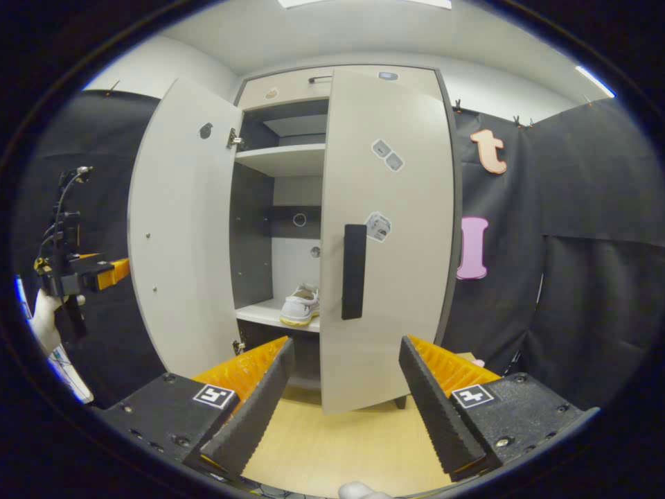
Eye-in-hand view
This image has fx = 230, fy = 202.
Say whether the spot at pixel (x=252, y=265) is located less than 340 mm from the camera that shot this. Answer yes or no.
=> No
I'd like the distance from the camera to the cabinet located at (x=285, y=138). No need to be exact.
=> 686 mm
In this picture, how far from the camera is the spot at pixel (x=275, y=133)? No need to be exact.
=> 634 mm
Which is closer to where the photo was taken from, the spot at pixel (x=257, y=299) or the spot at pixel (x=233, y=277)?
=> The spot at pixel (x=233, y=277)
What's the camera's distance to the spot at pixel (x=318, y=363)? No need to be exact.
=> 602 mm
The spot at pixel (x=235, y=186) is less than 350 mm from camera, true? Answer yes or no.
=> No
Depth estimate for the spot at pixel (x=203, y=240), please. No need to be exact.
=> 403 mm
